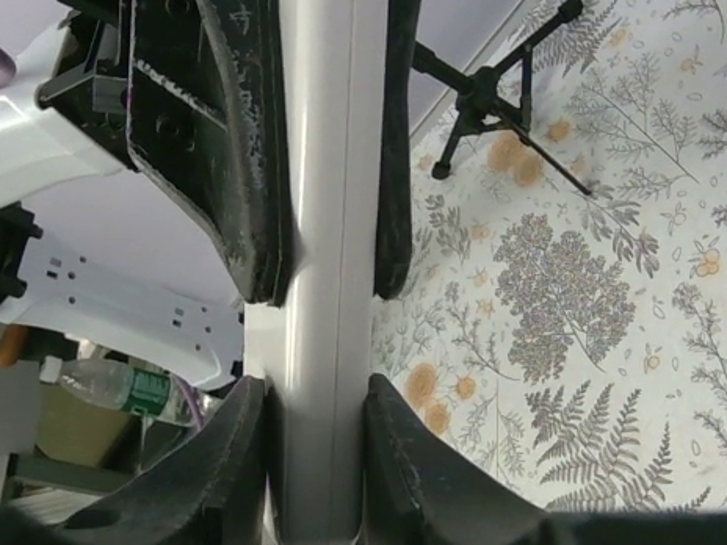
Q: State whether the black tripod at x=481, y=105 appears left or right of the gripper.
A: Right.
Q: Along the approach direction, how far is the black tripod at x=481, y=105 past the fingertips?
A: 15.2 inches.
